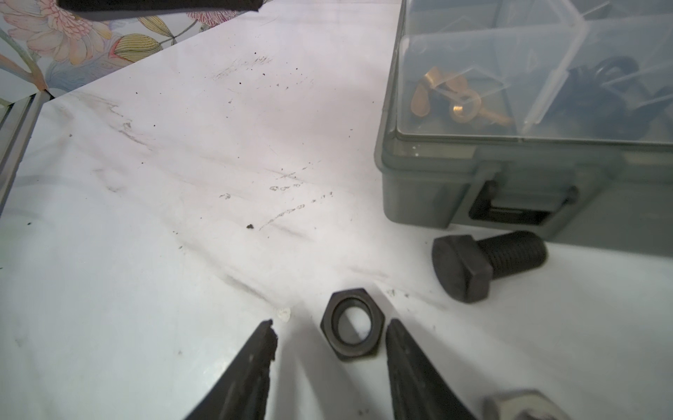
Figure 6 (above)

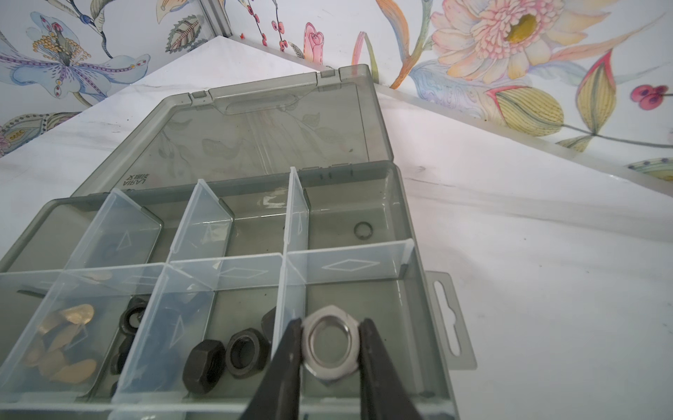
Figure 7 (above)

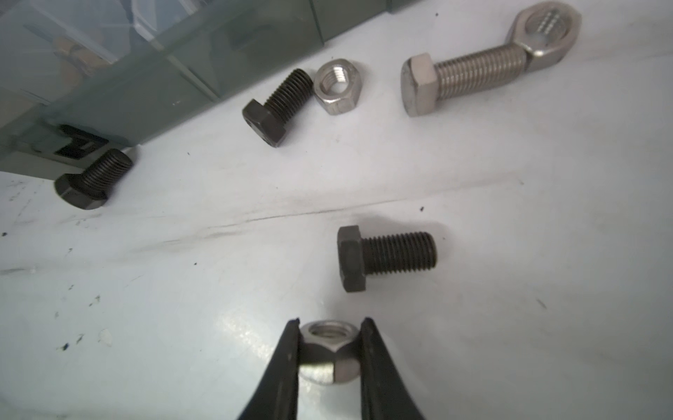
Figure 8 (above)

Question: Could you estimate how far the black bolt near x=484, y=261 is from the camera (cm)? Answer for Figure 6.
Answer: 8.7 cm.

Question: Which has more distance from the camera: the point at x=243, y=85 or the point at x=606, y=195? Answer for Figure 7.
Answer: The point at x=243, y=85.

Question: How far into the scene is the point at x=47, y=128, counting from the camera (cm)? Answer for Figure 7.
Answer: 41.8 cm.

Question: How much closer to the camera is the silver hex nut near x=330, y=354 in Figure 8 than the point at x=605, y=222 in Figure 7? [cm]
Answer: 9.5 cm.

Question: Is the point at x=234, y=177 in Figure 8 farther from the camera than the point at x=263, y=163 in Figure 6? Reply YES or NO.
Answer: NO.

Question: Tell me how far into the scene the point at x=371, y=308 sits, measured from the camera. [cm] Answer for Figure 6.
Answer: 9.3 cm.

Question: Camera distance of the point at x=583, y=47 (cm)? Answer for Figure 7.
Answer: 19.5 cm.

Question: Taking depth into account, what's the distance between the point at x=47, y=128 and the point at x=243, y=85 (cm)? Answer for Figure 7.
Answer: 38.7 cm.

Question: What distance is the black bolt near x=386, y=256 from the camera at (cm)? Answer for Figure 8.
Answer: 9.7 cm.

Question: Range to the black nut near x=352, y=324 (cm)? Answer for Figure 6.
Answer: 10.4 cm.

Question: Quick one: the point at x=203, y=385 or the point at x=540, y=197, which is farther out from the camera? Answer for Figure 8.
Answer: The point at x=203, y=385.

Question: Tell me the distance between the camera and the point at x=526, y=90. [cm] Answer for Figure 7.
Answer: 23.6 cm.

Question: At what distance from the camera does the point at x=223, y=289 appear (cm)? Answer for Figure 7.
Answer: 18.1 cm.

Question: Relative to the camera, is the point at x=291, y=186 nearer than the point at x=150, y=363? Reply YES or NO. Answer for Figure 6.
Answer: NO.

